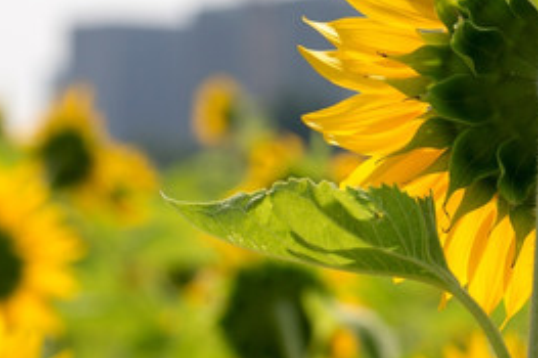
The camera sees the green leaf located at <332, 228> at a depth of 80 centimeters.
